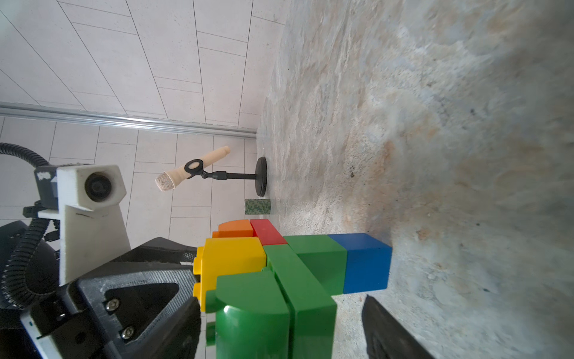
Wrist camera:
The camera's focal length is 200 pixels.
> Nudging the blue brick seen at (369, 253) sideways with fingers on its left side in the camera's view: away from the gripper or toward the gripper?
Away from the gripper.
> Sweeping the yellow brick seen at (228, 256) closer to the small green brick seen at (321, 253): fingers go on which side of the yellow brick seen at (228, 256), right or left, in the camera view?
Left.
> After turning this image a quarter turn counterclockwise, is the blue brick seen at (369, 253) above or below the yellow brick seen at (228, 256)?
Above.
